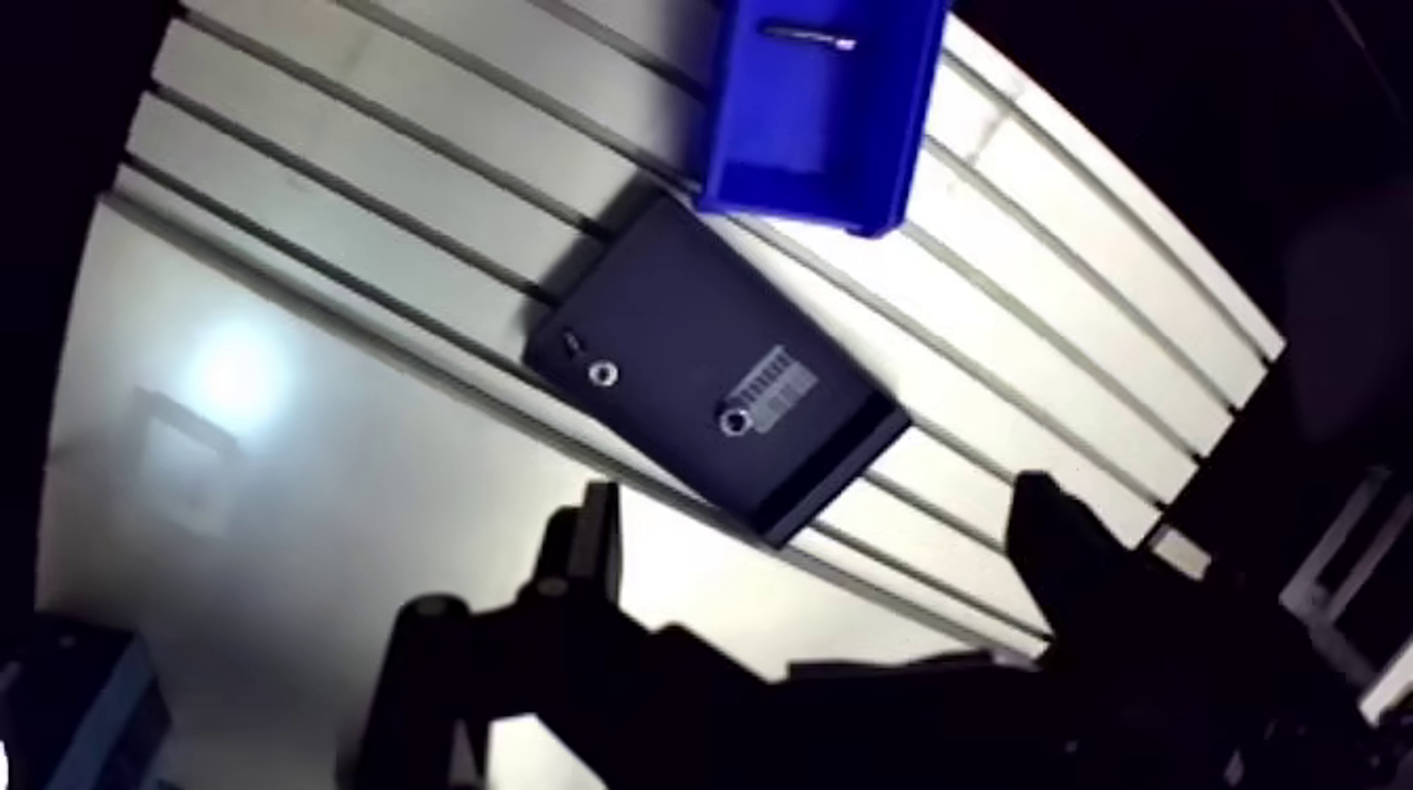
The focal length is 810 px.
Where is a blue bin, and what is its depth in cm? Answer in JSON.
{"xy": [810, 139], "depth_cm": 43.8}
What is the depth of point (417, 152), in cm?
42.9
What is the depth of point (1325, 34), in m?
1.181
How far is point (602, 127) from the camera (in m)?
0.436
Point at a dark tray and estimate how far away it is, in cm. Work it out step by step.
Position in the image: (673, 316)
Opposite edges: (648, 456), (789, 300)
Size in pixels = √((789 - 648)² + (456 - 300)²) = 210 px
True size ≈ 12.9 cm
Distance from the camera = focal length · true size / size in pixels = 810 · 12.9 / 210 = 49.8 cm
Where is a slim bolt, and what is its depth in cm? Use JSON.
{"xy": [810, 36], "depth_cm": 40.4}
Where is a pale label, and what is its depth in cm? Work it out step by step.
Position in the image: (772, 385)
Opposite edges: (748, 412), (799, 362)
Size in pixels = √((799 - 748)² + (412 - 362)²) = 71 px
True size ≈ 4.4 cm
Distance from the camera = focal length · true size / size in pixels = 810 · 4.4 / 71 = 50.2 cm
